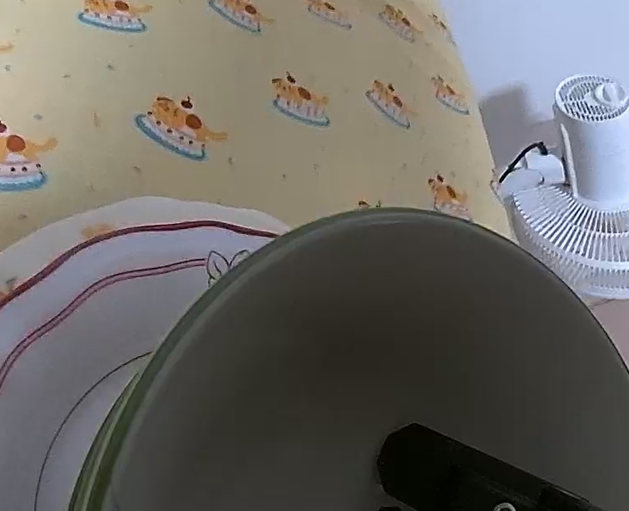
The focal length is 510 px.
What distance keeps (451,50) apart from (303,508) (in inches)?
17.49

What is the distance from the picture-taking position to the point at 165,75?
241 mm

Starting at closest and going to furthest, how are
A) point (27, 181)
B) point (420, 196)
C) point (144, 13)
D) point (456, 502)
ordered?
point (456, 502) → point (27, 181) → point (144, 13) → point (420, 196)

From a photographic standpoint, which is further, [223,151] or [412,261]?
[223,151]

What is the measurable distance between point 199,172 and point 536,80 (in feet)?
2.087

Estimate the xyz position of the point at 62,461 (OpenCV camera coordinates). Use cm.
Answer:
(-7.0, 5.5, 12.2)

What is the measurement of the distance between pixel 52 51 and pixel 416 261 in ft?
0.687

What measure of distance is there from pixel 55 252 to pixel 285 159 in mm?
146

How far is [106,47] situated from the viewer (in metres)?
0.230

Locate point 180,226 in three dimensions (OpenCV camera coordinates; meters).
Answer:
(-0.039, -0.009, 0.149)

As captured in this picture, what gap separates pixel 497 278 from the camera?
101mm

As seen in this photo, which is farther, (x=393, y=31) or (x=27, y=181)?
(x=393, y=31)

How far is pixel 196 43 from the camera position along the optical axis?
26.3 centimetres

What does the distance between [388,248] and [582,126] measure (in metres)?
0.539

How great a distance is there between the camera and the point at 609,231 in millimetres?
570

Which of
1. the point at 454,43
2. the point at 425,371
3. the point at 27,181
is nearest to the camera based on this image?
the point at 425,371

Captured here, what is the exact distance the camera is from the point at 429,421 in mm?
120

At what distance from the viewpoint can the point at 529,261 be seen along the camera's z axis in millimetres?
99

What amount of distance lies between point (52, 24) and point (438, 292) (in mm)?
232

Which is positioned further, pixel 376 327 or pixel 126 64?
pixel 126 64

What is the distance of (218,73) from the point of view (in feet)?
0.855

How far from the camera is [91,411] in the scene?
132 millimetres

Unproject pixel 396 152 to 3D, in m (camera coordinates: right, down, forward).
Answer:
(0.052, -0.066, 0.316)
